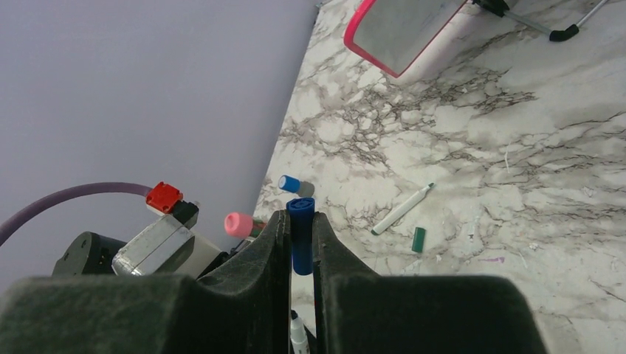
Operator: I need the depth offset of the point at (334,61) relative to the dark blue cap at (300,236), please.
Robot: 55.2 cm
Operator: I need the depth offset of the point at (212,37) relative to the point at (442,254), please.
Robot: 35.3 cm
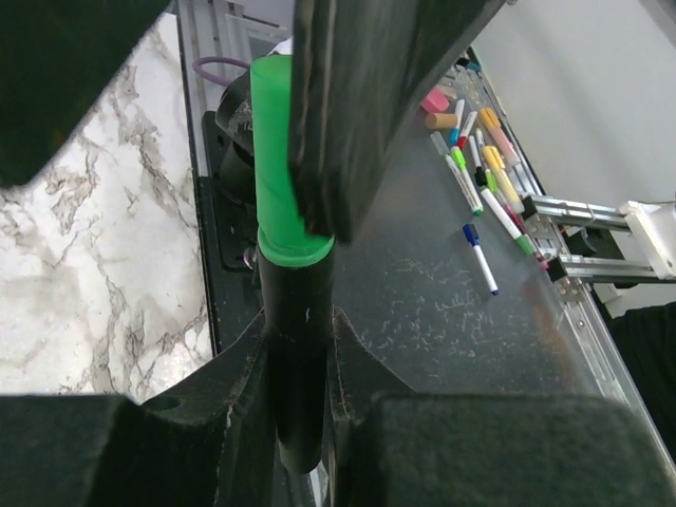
Operator: I need the depth offset of the point at (627,161) relative to the black pen at (296,306), please.
Robot: 202.0 cm
Operator: I need the depth offset of the point at (152,135) relative to the point at (312,416), please.
Robot: 35.3 cm
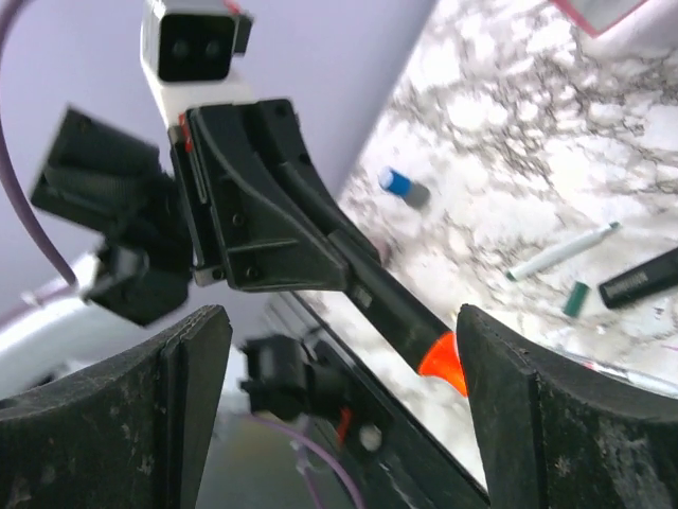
Operator: I need the depth offset of the point at (108,68) relative to the point at (22,357), please.
Robot: 22.5 cm
Operator: I need the depth offset of the point at (230,129) relative to the black-barrelled orange-tipped highlighter at (388,308), please.
Robot: 4.6 cm
